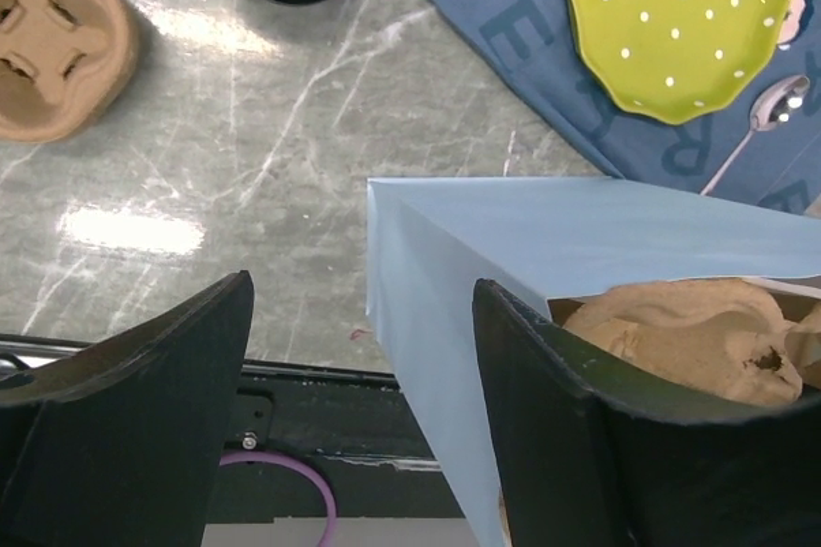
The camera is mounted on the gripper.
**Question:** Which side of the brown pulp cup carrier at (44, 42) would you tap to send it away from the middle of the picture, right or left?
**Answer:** right

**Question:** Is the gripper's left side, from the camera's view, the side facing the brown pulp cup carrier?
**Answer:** yes

